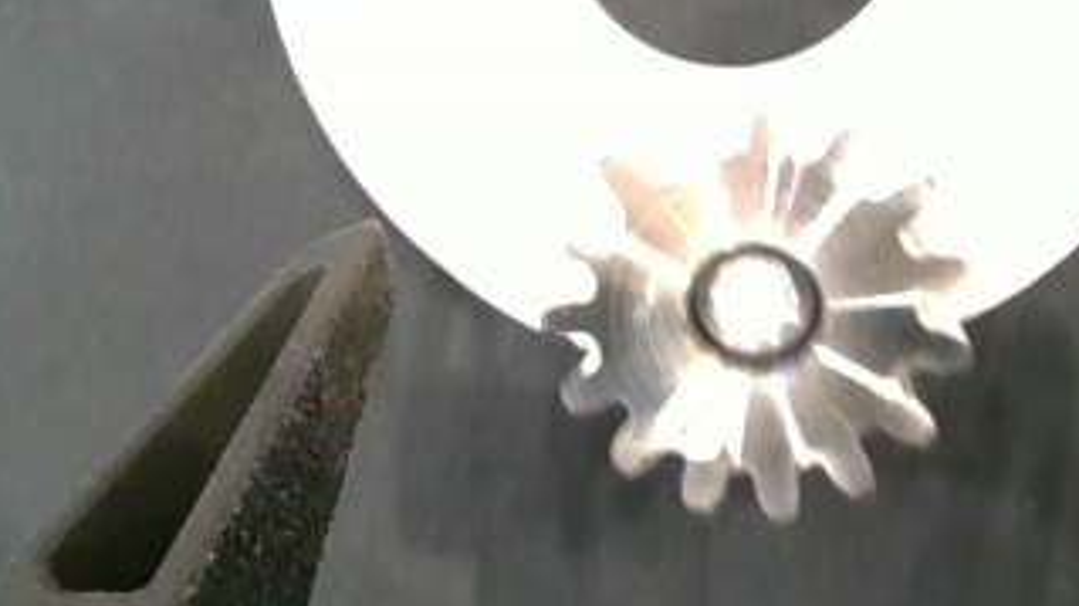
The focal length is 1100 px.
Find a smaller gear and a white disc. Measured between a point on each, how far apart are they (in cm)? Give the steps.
Smaller gear: at (759, 326), depth ≈ 11.5 cm
White disc: at (1013, 69), depth ≈ 15.2 cm
Offset in the image plane ≈ 5.1 cm
Depth offset = 15.2 − 11.5 = 3.7 cm
Straight-line distance = √(offset in the image plane² + depth offset²) = √(5.1² + 3.7²) = 6.3 cm
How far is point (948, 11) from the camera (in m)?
0.152
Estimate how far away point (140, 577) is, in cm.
8.5
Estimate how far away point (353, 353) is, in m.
0.117
